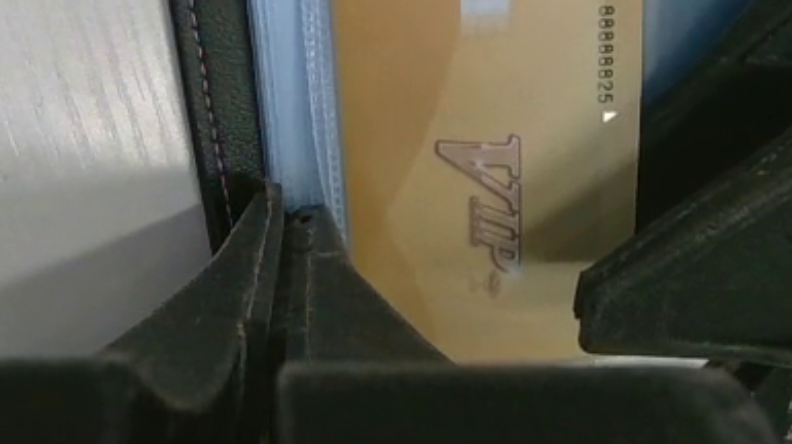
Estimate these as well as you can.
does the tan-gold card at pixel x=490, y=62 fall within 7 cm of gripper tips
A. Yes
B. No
A.
